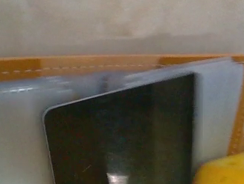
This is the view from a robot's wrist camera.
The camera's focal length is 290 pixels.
The dark card at x=127, y=138 appears at a camera distance of 4 inches.
The distance from the camera to the spot at x=114, y=154 is 4 inches.
In camera coordinates, the spot at x=235, y=173 has a depth of 5 inches.
Looking through the camera, the spot at x=147, y=123 is about 4 inches away.
The distance from the camera to the spot at x=108, y=176 comes out to 4 inches.
